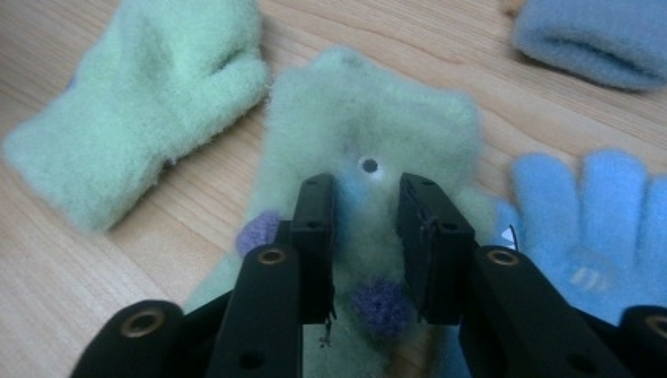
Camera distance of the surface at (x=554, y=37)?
It's about 0.126 m away.
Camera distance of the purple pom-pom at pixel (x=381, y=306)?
It's about 0.084 m away.
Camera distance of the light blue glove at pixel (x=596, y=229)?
It's about 0.102 m away.
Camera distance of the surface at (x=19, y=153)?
It's about 0.120 m away.
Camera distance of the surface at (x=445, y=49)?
It's about 0.148 m away.
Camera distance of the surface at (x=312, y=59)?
It's about 0.152 m away.
